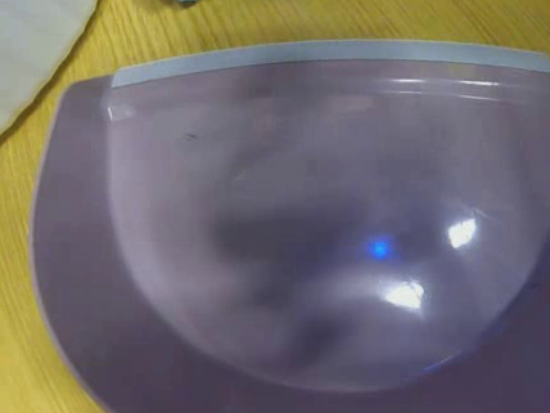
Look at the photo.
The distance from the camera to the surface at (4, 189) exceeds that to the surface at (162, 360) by 4.9 centimetres.
